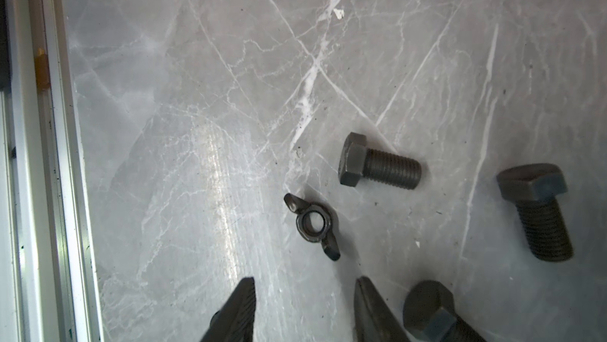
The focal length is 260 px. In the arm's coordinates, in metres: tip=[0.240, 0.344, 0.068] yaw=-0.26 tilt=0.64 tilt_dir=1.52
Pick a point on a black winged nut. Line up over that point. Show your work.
Black winged nut: pixel (315, 225)
Spot straight below the gripper: (316, 252)
Error right in the picture ~ -0.001 m
Error up in the picture ~ 0.014 m
Picture right, in the arm's axes = (cos(yaw), sin(yaw)) = (cos(-0.26), sin(-0.26)) = (0.966, -0.257)
Picture up, in the arm's axes = (-sin(yaw), cos(yaw)) = (0.257, 0.966)
Move = error right * picture right + error up * picture up = -0.001 * (0.966, -0.257) + 0.014 * (0.257, 0.966) = (0.003, 0.014) m
New position = tip + move = (0.240, 0.344) + (0.003, 0.014) = (0.243, 0.358) m
Distance to move = sqrt(0.003**2 + 0.014**2) = 0.014 m
Lined up before moving (within 0.02 m)? 0.014 < 0.02, so yes
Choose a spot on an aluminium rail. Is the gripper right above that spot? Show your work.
Aluminium rail: pixel (36, 159)
Spot straight below the gripper: (316, 252)
Error right in the picture ~ -0.215 m
Error up in the picture ~ 0.054 m
Picture right, in the arm's axes = (cos(yaw), sin(yaw)) = (cos(-0.26), sin(-0.26)) = (0.966, -0.257)
Picture up, in the arm's axes = (-sin(yaw), cos(yaw)) = (0.257, 0.966)
Move = error right * picture right + error up * picture up = -0.215 * (0.966, -0.257) + 0.054 * (0.257, 0.966) = (-0.194, 0.107) m
New position = tip + move = (0.240, 0.344) + (-0.194, 0.107) = (0.046, 0.451) m
Distance to move = sqrt((-0.194)**2 + 0.107**2) = 0.222 m
Lined up (within 0.02 m)? 0.222 >= 0.02, so no
